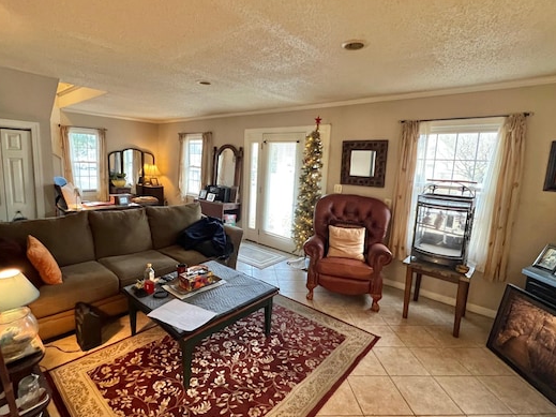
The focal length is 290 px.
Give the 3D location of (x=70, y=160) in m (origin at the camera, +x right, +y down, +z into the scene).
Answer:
(-4.05, -0.94, 5.35)

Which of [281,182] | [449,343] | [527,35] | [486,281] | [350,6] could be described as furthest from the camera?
[281,182]

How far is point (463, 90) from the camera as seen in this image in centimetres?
298

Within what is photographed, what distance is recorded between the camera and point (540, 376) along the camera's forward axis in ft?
6.90

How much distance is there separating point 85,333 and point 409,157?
11.4 ft

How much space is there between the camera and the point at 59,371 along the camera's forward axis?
1.87m

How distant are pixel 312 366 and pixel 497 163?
2.53 m

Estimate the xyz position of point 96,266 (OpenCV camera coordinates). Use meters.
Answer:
(-1.66, 0.53, 2.56)

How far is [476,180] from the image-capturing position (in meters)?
3.07

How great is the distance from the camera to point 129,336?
7.57 ft

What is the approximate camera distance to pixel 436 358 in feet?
7.65

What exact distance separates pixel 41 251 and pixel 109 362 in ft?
3.29

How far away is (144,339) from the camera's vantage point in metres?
2.28

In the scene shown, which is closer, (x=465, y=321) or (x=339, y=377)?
(x=339, y=377)

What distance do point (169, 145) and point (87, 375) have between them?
5321mm

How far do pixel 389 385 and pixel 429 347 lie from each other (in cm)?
66

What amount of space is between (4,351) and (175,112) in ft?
14.9

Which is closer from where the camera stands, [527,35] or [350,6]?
[350,6]

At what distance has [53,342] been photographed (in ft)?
7.04

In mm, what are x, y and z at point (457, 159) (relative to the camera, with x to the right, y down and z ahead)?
(1897, -530, 3158)

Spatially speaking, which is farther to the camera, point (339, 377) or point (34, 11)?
point (339, 377)

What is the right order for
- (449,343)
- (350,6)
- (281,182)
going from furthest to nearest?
(281,182) > (449,343) > (350,6)

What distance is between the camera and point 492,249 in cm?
295
